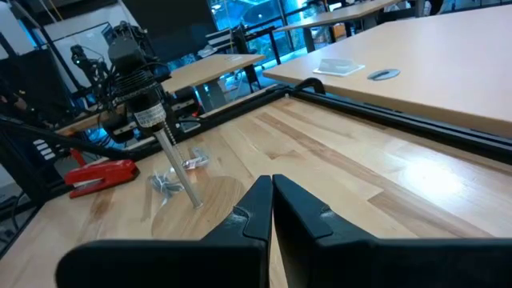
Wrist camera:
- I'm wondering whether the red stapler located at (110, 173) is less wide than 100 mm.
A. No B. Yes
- B.
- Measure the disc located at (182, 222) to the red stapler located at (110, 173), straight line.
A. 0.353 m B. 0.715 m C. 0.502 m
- A.
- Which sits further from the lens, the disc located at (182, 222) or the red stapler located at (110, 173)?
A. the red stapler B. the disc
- A.
